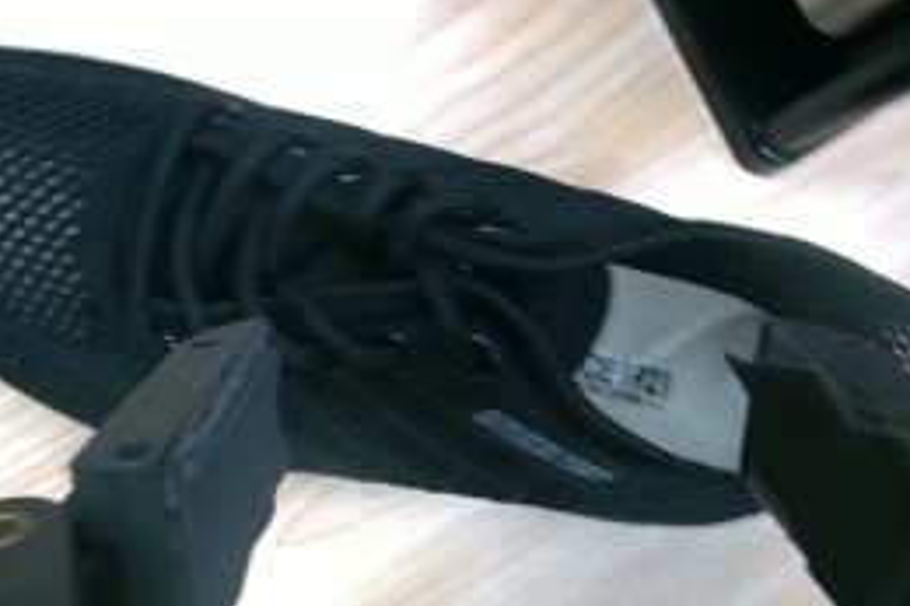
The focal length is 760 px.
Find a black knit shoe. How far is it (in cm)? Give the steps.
Position in the image: (78, 204)
Endpoints: (358, 478), (443, 152)
Apparent size = √((443 - 358)² + (478 - 152)²) = 337 px
Real size ≈ 9.5 cm
Distance = focal length · real size / apparent size = 760 · 9.5 / 337 = 21.4 cm
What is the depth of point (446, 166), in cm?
20.7
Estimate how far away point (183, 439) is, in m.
0.077
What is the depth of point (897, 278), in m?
0.274
